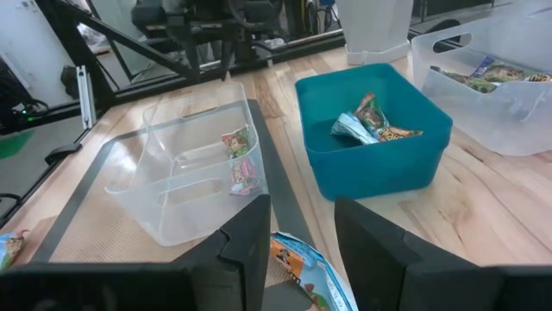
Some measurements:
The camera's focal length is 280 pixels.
Q1. The rectangular plastic container near (390, 167) — left of the gripper or not? Answer yes or no.
A1. no

